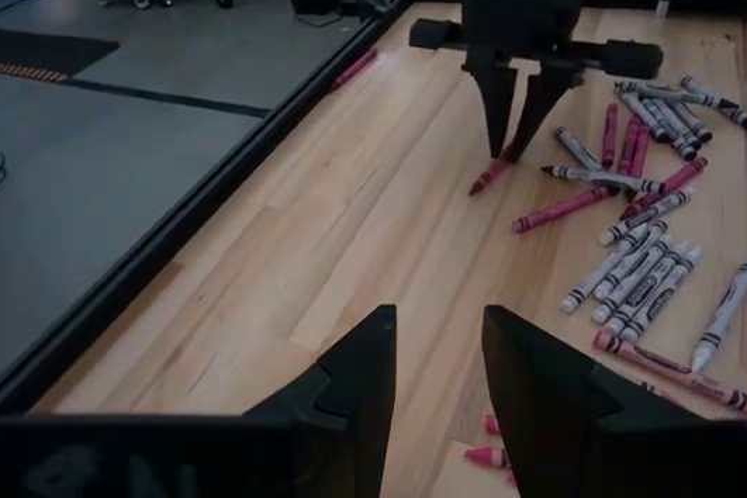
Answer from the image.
Operator: If a caption for this image read 'the pink crayon at (588, 197) is on the left, the pink-red crayon at (711, 387) is on the right', would the caption contain an error?
Robot: No
Operator: After a pan to centre the pink-red crayon at (711, 387) that goes twice as far as needed, on which side of centre does the pink-red crayon at (711, 387) end up, left or right?
Robot: Left
Operator: If the gripper closed right now aiming at the red crayon at (611, 131), on which side of the gripper, from the camera's view, would the red crayon at (611, 131) be left behind, left or right?
Robot: Right
Operator: Turned upside down, would this picture show the pink crayon at (588, 197) on the gripper's right?
Robot: No
Operator: Which side of the red crayon at (611, 131) do I put my fingers on to slide it closer to the gripper, right or left, in the camera view?
Robot: Right
Operator: Using a depth slice that isolates whichever of the pink-red crayon at (711, 387) and the red crayon at (611, 131) is nearer, would the slice exclude the red crayon at (611, 131)?
Robot: Yes
